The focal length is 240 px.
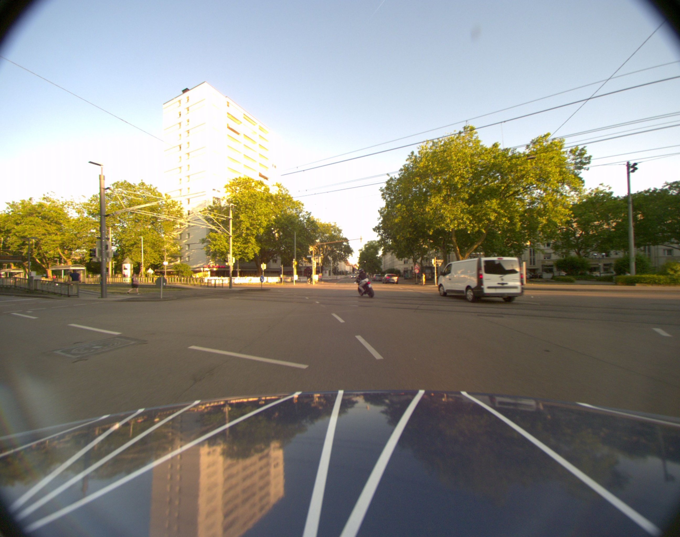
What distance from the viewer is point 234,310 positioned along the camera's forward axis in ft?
33.8

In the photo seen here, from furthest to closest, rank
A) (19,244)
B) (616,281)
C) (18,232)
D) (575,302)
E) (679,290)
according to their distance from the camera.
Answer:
(19,244), (18,232), (616,281), (679,290), (575,302)

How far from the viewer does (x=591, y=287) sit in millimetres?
21389

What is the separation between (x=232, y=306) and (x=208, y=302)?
2.84 m

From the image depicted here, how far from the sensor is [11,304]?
1426 centimetres

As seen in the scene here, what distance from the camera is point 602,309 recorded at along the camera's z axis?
9.05 meters

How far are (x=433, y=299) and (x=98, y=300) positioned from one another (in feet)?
67.2

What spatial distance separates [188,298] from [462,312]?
15816mm

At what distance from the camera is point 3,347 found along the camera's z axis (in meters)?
5.91

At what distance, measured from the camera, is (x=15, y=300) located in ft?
55.1

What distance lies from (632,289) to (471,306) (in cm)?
1937

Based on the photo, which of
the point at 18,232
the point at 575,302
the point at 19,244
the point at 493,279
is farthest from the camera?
the point at 19,244

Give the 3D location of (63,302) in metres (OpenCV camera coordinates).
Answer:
(-16.66, 1.90, 14.31)

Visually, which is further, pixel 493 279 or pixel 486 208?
pixel 486 208

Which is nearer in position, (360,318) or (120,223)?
(360,318)

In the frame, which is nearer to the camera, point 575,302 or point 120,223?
point 575,302

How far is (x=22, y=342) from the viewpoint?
20.8 feet

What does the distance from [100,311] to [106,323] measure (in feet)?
13.3

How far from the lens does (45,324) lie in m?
8.45

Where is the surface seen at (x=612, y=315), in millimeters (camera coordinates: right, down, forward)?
(8742, 1440, 7690)

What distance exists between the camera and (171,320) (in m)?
8.60

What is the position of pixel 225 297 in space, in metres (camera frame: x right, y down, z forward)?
(-7.64, 1.71, 15.69)

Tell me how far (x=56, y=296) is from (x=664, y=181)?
81519mm
